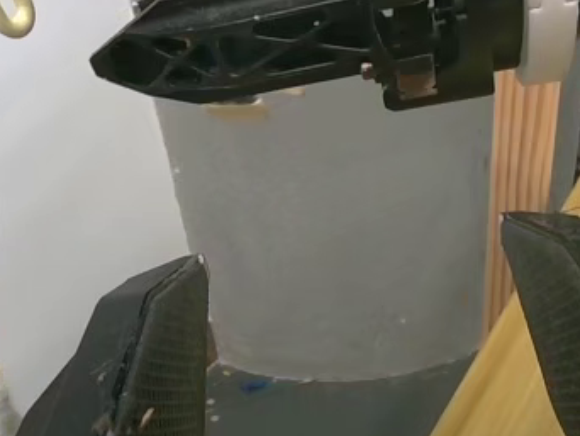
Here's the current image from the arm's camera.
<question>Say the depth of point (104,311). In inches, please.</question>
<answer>3.3 inches</answer>
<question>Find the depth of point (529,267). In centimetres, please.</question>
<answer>9.5 centimetres</answer>
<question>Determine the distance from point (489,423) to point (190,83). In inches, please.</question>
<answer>10.3 inches</answer>
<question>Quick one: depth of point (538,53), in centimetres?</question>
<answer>15.1 centimetres</answer>
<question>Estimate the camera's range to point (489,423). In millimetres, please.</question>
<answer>344 millimetres</answer>
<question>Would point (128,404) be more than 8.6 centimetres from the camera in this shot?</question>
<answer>No</answer>
